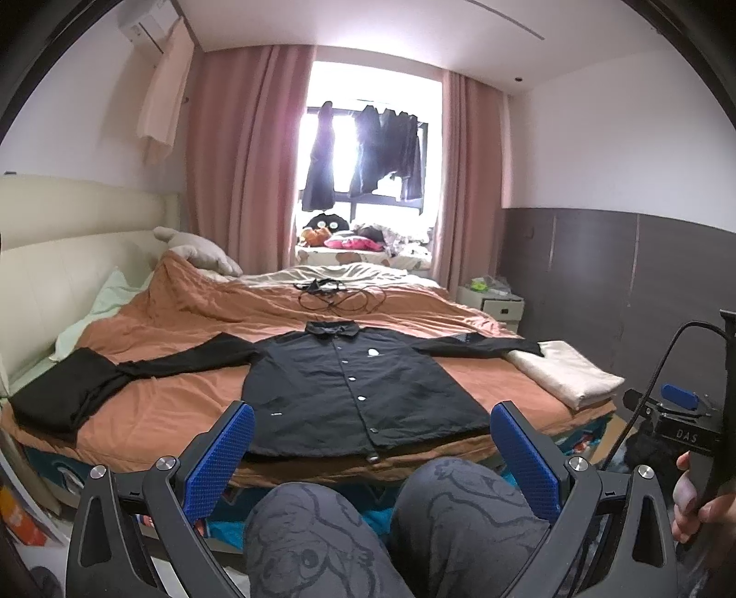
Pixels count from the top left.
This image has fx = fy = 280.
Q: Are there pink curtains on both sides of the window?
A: Yes, a pink curtain hangs on each side of the window.
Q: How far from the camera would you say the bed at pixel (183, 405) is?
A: About 0.49 m
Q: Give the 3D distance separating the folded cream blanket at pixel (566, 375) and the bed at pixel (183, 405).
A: About 0.97 m
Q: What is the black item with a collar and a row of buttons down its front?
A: It is a long-sleeved jacket or shirt.
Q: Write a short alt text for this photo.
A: A bedroom seen past blue-padded gripper jaws, with dark clothing laid out on an orange-covered bed in front of a bright window.
